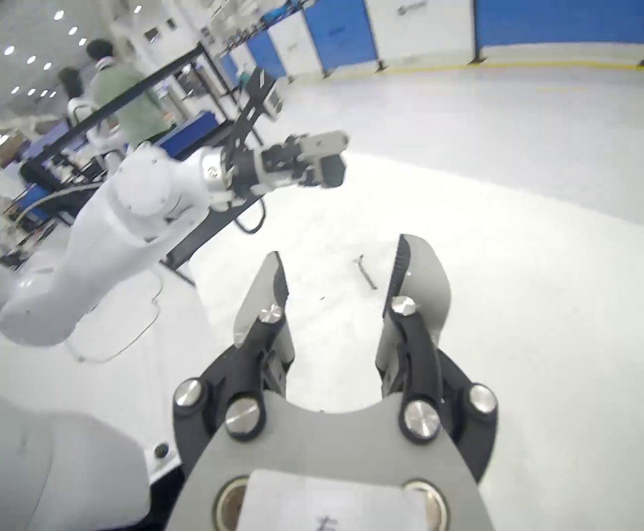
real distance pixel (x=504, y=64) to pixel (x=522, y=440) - 129 inches
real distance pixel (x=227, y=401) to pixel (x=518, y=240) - 18 inches
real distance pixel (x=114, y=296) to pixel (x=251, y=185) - 103 inches
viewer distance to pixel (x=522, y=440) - 9 inches
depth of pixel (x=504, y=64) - 88 inches
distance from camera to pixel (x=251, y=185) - 12 inches
